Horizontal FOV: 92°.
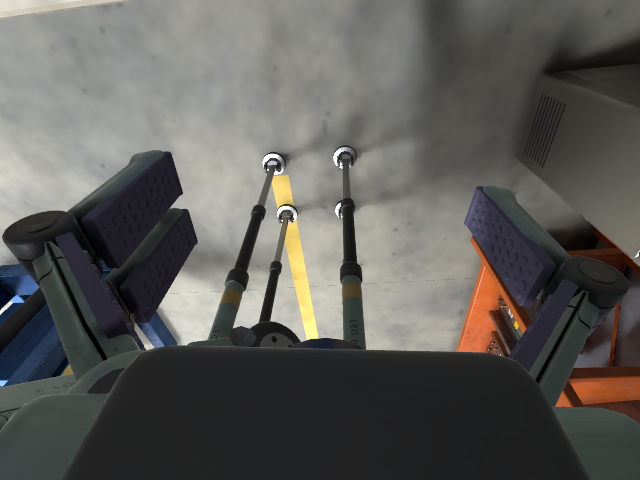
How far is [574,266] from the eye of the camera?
0.280 ft

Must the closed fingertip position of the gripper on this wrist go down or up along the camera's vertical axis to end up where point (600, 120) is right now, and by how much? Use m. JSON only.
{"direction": "up", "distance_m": 0.299}

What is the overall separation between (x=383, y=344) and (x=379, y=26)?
70.48 inches

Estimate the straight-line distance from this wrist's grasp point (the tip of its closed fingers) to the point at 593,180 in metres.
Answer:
1.047

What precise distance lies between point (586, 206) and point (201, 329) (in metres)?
2.060

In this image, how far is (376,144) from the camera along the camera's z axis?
48.97 inches

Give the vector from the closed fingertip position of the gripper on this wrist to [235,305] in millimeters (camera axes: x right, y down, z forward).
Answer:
(-192, 162, 558)

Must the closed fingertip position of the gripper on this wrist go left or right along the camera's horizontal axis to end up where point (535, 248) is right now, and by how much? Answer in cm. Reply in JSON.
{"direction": "right", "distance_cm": 6.2}

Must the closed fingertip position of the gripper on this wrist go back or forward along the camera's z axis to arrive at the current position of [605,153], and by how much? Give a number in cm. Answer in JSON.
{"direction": "forward", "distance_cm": 67.2}

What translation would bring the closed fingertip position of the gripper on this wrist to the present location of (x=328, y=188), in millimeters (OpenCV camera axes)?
(35, -213, 1242)

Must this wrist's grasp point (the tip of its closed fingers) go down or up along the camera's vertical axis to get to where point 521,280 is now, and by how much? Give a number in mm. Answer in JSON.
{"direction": "down", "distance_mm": 29}

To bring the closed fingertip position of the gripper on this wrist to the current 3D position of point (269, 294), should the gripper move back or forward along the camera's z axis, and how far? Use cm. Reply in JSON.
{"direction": "forward", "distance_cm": 89.5}

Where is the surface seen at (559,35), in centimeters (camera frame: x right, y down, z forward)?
(77.8, -66.4, 100.3)

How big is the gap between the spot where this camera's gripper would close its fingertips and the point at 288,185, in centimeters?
126.7

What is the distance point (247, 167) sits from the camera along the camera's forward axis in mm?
1323

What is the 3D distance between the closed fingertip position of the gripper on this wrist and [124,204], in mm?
73

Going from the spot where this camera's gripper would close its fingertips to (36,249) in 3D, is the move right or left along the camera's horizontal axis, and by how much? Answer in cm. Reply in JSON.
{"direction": "left", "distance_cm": 7.1}

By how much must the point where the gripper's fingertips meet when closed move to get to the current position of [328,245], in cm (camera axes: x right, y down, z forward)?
(4.0, 4.4, 144.3)

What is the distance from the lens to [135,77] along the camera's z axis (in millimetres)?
1120

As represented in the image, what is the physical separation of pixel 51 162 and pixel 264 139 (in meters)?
0.947
